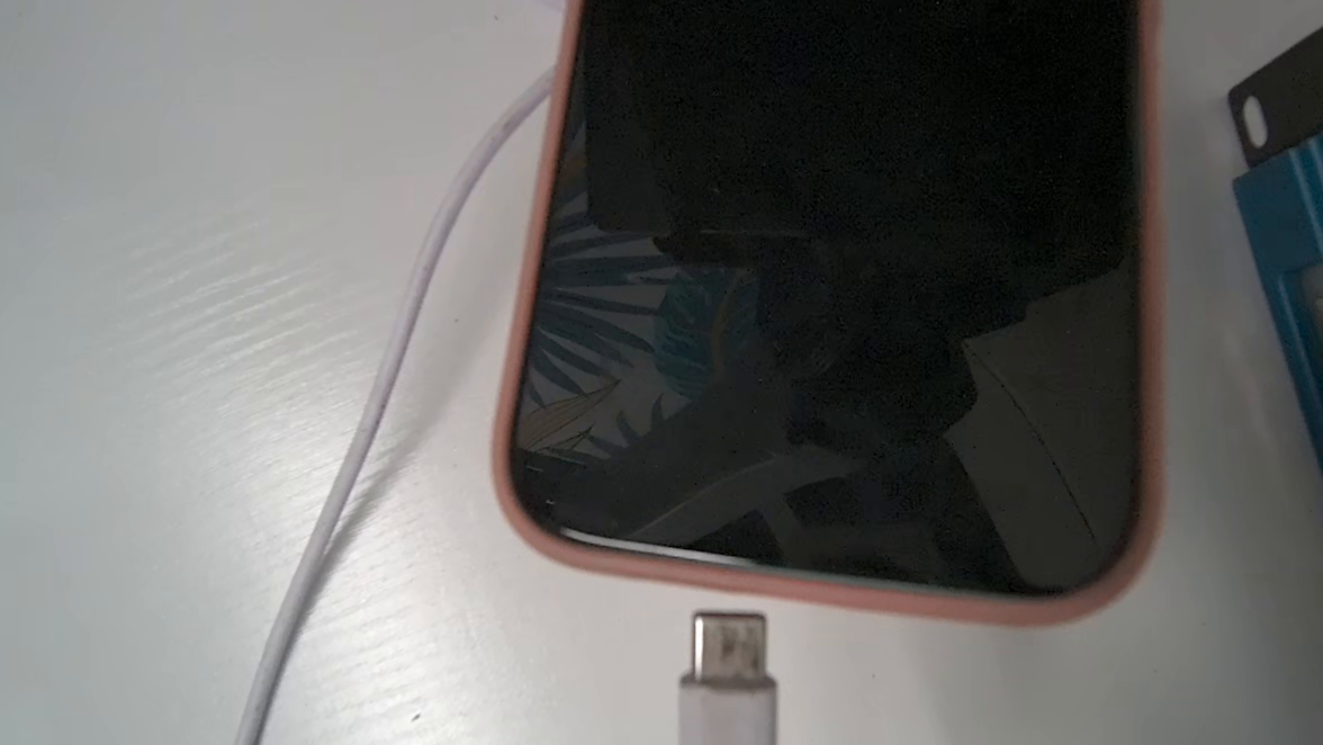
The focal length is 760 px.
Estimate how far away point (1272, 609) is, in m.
0.187
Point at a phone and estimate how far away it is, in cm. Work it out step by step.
Pixel: (831, 366)
Edges: (540, 183), (1152, 183)
Apparent size = 1152 − 540 = 612 px
Real size ≈ 6.8 cm
Distance = focal length × real size ÷ apparent size = 760 × 6.8 ÷ 612 = 8.4 cm
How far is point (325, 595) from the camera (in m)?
0.186
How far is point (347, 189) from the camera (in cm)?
19.2
